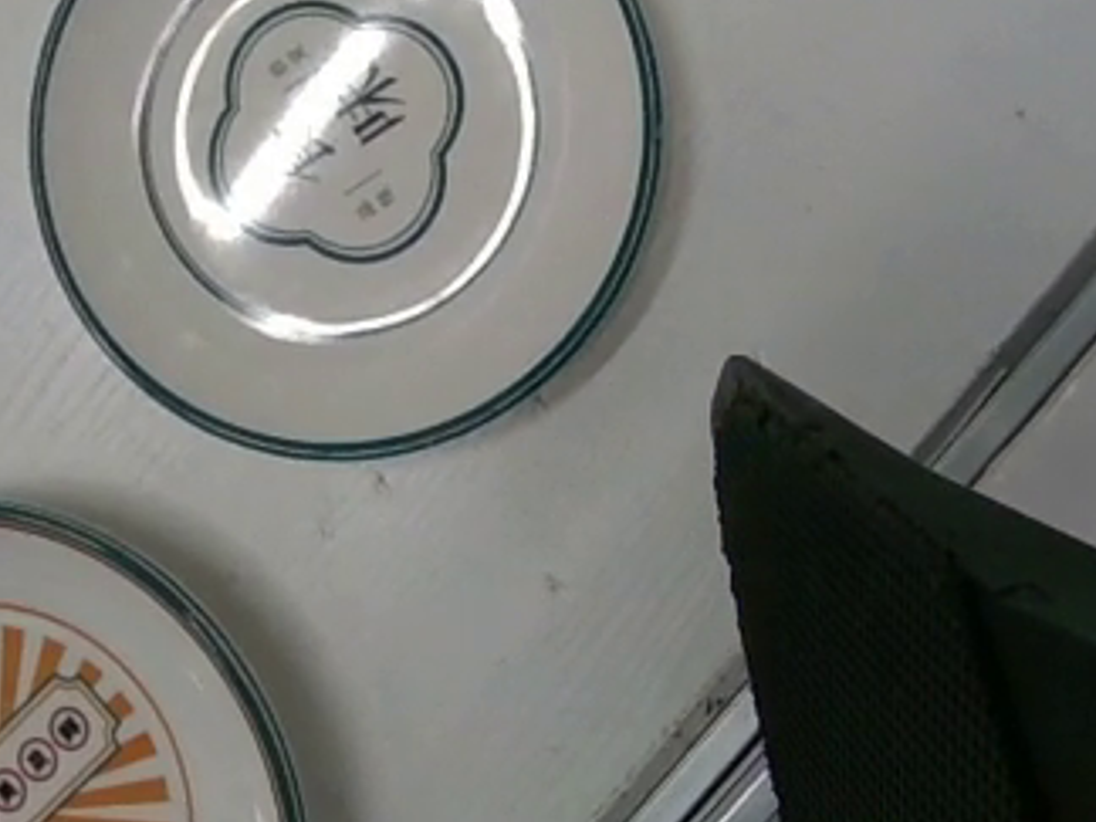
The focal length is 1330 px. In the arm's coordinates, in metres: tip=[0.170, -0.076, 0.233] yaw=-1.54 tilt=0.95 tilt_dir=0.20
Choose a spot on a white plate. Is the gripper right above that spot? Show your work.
White plate: at (350, 137)
Where the gripper would land: (559, 331)
Gap right in the picture ≈ -0.060 m
Gap up in the picture ≈ 0.055 m
Picture right, in the arm's axes = (cos(yaw), sin(yaw)) = (cos(-1.54), sin(-1.54)) = (0.031, -1.000)
Picture up, in the arm's axes = (-sin(yaw), cos(yaw)) = (1.000, 0.031)
Move = gap right × picture right + gap up × picture up = -0.060 × (0.031, -1.000) + 0.055 × (1.000, 0.031) = (0.053, 0.062) m
Goal = tip + move = (0.170, -0.076) + (0.053, 0.062) = (0.223, -0.014) m
Distance to move = √(0.053² + 0.062²) = 0.082 m
Lined up (within 0.02 m)? 0.082 ≥ 0.02, so no
